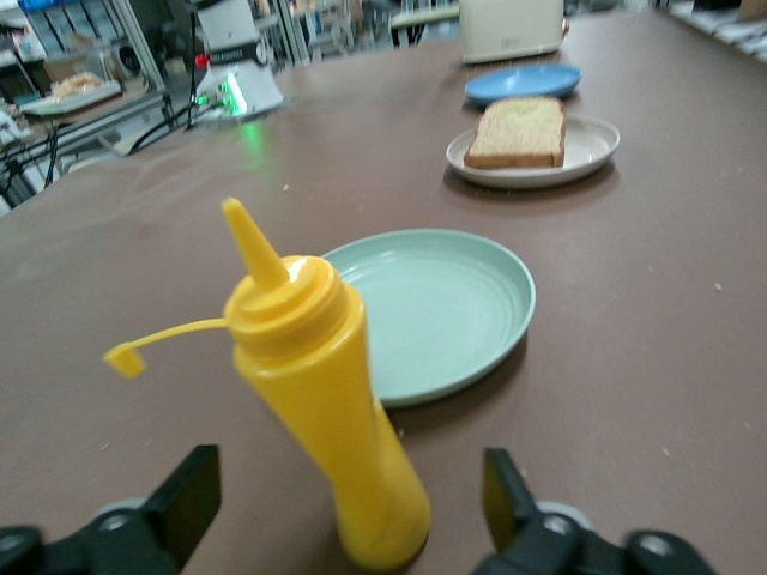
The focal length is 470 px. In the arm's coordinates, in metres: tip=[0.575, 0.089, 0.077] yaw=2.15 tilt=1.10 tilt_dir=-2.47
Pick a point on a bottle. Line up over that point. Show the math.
Bottle: pixel (316, 394)
Going straight down, the gripper lands at: (356, 458)
Offset right in the picture: about -0.005 m
Offset up in the picture: about 0.000 m
Picture right, in the arm's axes = (cos(yaw), sin(yaw)) = (cos(2.15), sin(2.15)) = (-0.547, 0.837)
Picture up, in the arm's axes = (-sin(yaw), cos(yaw)) = (-0.837, -0.547)
Move = offset right * picture right + offset up * picture up = -0.005 * (-0.547, 0.837) + 0.000 * (-0.837, -0.547) = (0.003, -0.004) m
Goal = tip + move = (0.575, 0.089) + (0.003, -0.004) = (0.578, 0.085) m
Distance to move = sqrt(0.003^2 + (-0.004)^2) = 0.005 m
Lined up already (within 0.02 m)? 0.005 < 0.02, so yes
